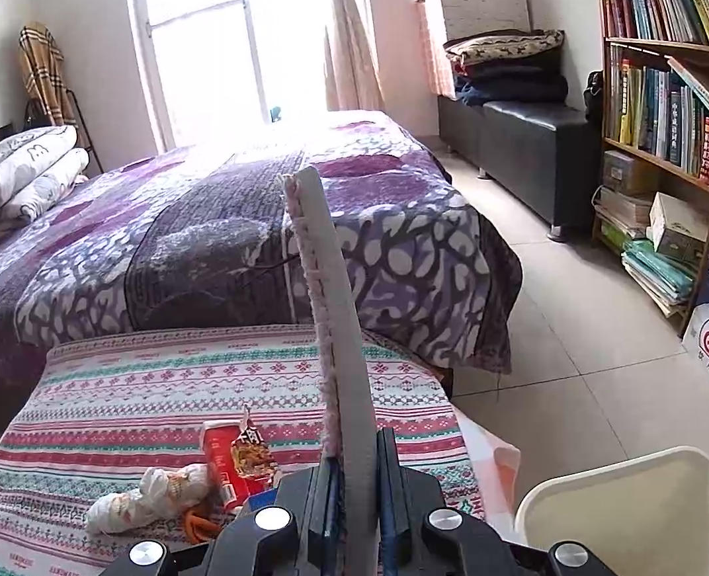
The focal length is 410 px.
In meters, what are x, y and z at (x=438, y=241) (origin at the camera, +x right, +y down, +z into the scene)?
(0.111, -0.063, 0.534)

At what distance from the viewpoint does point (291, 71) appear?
226.3cm

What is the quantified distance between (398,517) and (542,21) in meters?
2.16

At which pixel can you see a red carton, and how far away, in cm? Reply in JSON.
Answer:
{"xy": [223, 457], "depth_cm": 29.6}

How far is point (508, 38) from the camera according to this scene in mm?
1475

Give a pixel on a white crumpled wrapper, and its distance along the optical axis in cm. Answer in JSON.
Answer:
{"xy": [143, 496], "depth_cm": 27.5}

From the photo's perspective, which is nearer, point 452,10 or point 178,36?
point 452,10

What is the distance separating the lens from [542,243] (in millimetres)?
1194

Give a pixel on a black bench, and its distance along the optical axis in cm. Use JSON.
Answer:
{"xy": [520, 140], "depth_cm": 124.1}

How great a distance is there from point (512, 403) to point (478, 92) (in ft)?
4.55

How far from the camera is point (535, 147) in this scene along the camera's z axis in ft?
3.76

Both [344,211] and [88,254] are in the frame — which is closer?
[344,211]

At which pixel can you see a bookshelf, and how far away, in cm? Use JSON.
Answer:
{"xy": [666, 81], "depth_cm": 68.2}

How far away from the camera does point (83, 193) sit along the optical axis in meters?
1.41

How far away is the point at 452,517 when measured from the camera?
7.0 cm

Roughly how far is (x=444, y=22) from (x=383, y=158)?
4.322 feet

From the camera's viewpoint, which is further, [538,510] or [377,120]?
[377,120]

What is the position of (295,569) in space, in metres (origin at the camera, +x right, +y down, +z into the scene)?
(-0.011, 0.050, 0.060)

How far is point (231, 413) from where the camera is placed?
1.247 ft

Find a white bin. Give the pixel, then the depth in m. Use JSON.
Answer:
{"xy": [653, 543], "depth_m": 0.295}

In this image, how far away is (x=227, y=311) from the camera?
1.801ft

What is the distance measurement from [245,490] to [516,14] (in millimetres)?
2185
